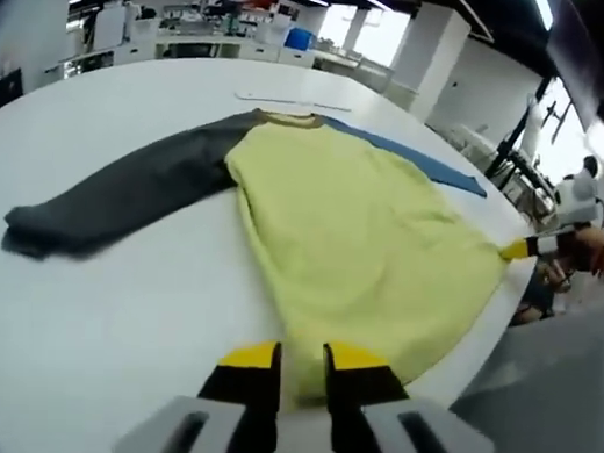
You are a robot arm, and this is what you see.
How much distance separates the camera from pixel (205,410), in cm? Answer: 5.5
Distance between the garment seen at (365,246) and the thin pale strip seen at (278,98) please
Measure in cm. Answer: 43.4
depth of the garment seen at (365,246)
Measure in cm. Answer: 23.4
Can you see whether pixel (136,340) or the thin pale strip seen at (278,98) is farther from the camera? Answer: thin pale strip seen at (278,98)
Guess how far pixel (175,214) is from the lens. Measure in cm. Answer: 20.1
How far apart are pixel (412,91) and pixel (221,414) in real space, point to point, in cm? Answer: 432.3
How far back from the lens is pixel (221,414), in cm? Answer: 5.5
